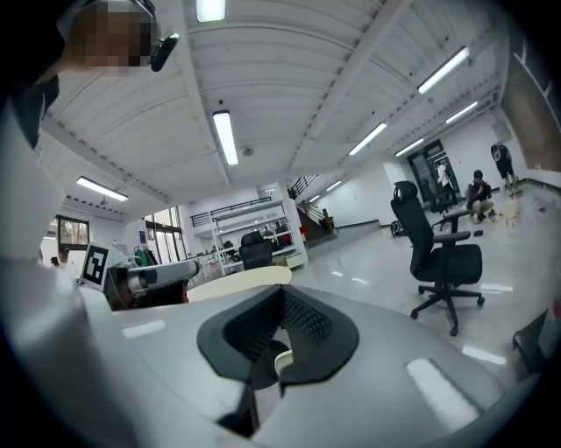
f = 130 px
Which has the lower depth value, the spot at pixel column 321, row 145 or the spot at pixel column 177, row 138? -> The spot at pixel column 177, row 138
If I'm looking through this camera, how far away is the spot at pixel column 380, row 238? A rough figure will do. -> Approximately 11 feet
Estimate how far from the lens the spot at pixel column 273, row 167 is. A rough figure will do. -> Approximately 12 feet
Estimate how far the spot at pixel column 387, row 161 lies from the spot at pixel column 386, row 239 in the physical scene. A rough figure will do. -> Approximately 10 feet
